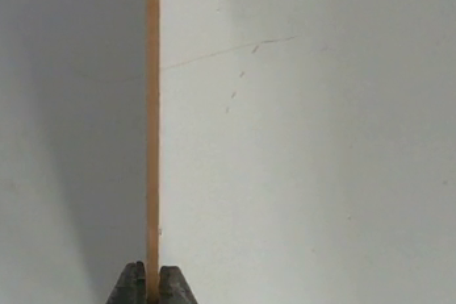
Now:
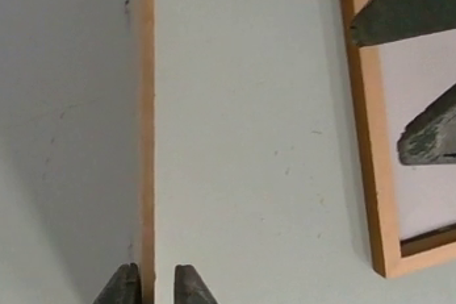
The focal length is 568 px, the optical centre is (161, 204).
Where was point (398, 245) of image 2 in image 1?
out of view
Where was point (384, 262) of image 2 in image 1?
out of view
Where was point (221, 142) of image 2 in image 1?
[415, 95]
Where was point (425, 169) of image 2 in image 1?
out of view
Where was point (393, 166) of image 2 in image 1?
out of view
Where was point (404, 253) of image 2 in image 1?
out of view
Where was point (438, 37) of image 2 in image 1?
out of view
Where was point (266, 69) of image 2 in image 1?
out of view
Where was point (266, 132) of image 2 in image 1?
out of view
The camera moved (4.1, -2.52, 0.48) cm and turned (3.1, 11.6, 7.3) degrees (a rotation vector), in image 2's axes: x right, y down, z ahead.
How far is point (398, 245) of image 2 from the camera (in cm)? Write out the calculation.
In image 1: out of view, so can't triangulate
Estimated depth: about 45.8 cm
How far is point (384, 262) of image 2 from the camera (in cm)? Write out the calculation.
In image 1: out of view, so can't triangulate
Estimated depth: about 46.0 cm
